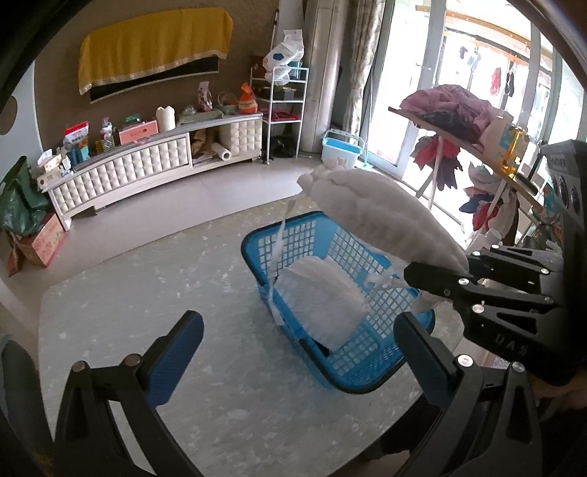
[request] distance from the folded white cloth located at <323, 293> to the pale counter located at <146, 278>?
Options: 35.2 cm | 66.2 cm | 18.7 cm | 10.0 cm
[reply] 35.2 cm
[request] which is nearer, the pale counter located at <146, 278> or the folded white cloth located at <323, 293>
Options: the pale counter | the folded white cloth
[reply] the folded white cloth
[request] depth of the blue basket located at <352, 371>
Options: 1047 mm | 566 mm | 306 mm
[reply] 306 mm
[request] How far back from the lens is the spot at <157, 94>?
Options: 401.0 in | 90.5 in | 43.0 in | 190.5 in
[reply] 43.0 in
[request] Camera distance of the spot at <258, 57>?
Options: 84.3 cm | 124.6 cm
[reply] 124.6 cm
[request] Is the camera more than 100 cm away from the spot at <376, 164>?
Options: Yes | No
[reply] Yes
